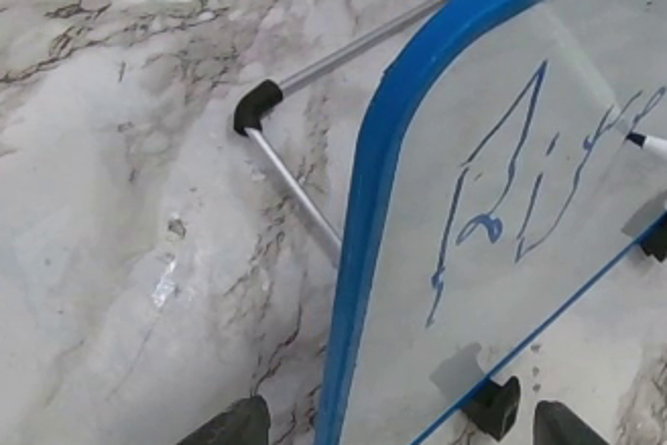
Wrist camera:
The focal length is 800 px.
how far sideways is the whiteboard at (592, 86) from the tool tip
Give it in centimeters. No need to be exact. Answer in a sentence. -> To line the gripper up with the whiteboard at (592, 86), it needs to move 4 cm right.
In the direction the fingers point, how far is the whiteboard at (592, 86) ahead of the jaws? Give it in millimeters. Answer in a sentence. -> The fingertips would draw level with the whiteboard at (592, 86) after a forward move of 67 mm.
